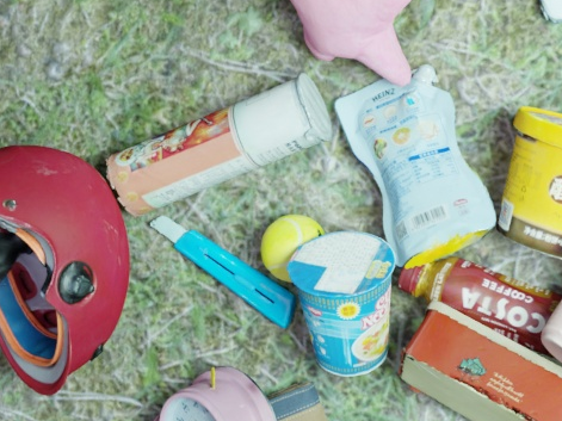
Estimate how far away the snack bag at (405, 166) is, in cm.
103.5
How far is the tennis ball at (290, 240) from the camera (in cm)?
105.8
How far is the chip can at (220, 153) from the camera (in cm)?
107.5
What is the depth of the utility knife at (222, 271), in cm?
109.8
